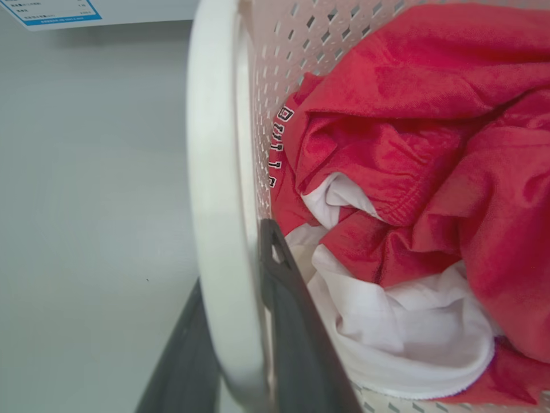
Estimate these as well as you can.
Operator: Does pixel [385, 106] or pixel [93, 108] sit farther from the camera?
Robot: pixel [93, 108]
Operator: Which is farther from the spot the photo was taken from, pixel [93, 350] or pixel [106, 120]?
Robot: pixel [106, 120]
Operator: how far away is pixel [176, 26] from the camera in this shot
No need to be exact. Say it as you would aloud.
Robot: two hundred forty-eight millimetres
